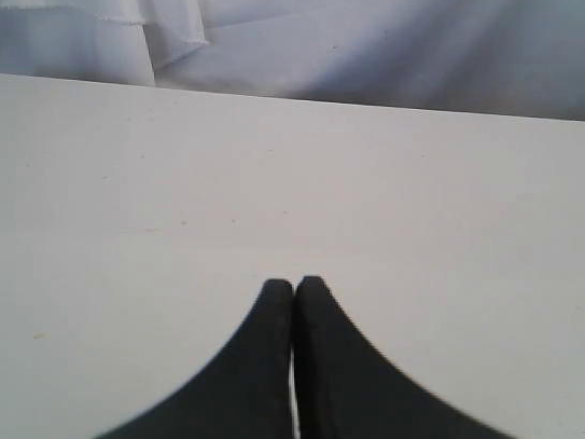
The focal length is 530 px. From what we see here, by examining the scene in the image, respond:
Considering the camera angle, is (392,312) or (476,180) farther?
(476,180)

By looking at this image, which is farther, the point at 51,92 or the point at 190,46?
the point at 190,46

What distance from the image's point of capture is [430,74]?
83.6cm

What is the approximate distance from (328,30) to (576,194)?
1.492 ft

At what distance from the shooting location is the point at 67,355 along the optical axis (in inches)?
13.61

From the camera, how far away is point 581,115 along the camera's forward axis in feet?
2.747

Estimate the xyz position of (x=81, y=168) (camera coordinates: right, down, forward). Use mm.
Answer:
(-215, -52, 541)

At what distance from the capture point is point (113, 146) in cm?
58.3

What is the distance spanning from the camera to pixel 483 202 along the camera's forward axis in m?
0.506

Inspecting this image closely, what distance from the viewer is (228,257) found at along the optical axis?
43.0 centimetres

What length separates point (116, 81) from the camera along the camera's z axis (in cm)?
84.5

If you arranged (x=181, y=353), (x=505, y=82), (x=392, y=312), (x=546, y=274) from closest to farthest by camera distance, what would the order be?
1. (x=181, y=353)
2. (x=392, y=312)
3. (x=546, y=274)
4. (x=505, y=82)

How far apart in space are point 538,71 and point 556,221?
16.74 inches

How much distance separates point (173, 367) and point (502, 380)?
0.673 feet

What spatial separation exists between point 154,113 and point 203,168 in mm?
160

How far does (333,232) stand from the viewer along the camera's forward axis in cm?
46.1

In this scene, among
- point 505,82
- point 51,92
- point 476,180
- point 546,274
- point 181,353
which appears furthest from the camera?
point 505,82

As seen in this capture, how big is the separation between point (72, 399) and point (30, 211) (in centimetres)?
21.9

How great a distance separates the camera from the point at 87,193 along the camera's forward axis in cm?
50.3

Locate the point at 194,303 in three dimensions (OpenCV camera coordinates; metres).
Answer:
(-0.071, 0.060, 0.386)

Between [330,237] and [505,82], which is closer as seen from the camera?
[330,237]

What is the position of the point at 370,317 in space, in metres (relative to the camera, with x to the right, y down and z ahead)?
(0.055, 0.069, 0.379)

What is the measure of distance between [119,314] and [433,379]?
0.215 m
